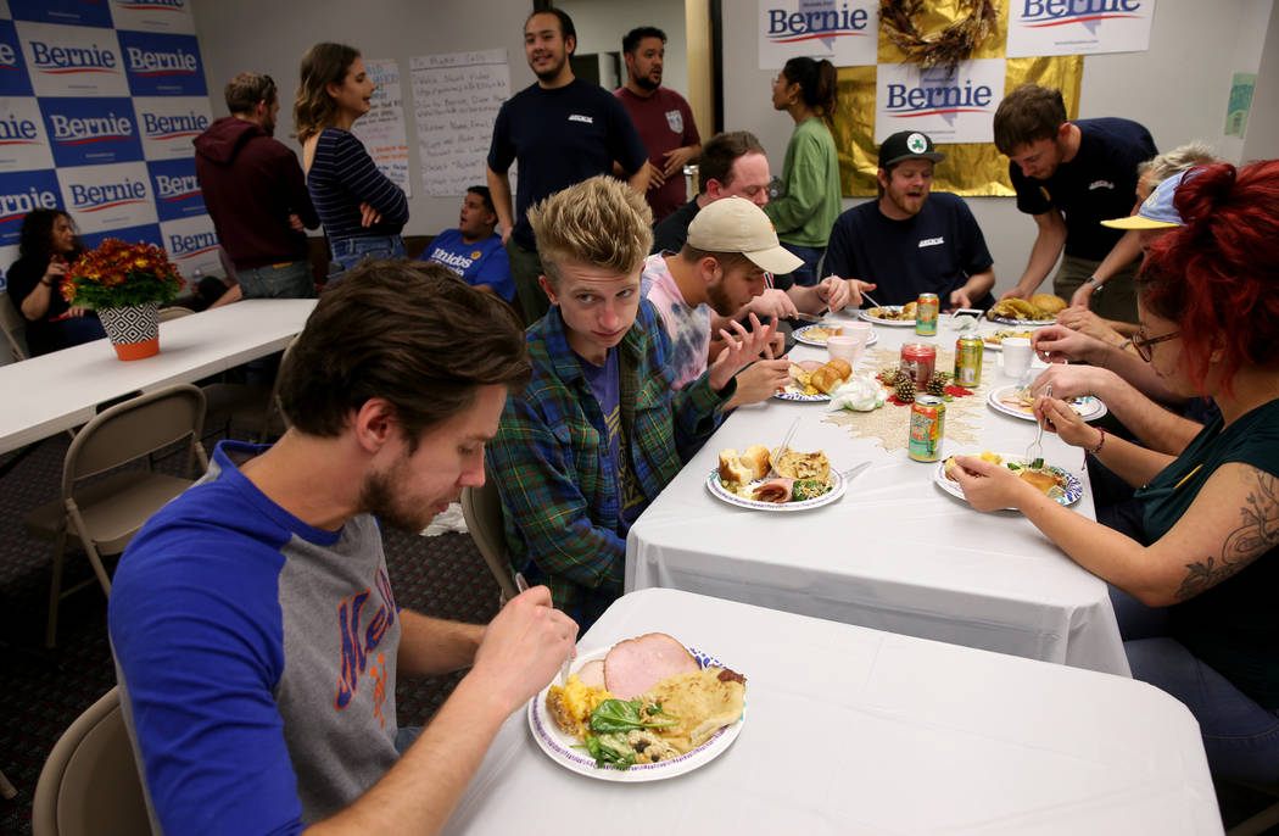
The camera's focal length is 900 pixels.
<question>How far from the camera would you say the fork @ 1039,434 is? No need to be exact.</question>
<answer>approximately 167 cm</answer>
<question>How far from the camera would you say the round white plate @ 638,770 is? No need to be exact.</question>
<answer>approximately 99 cm</answer>
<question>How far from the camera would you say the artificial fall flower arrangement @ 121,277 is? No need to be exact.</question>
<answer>approximately 253 cm</answer>
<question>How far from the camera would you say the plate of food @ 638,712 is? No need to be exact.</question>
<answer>approximately 105 cm</answer>
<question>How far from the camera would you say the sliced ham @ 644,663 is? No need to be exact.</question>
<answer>approximately 113 cm</answer>
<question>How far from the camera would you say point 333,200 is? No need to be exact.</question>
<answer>approximately 319 cm</answer>
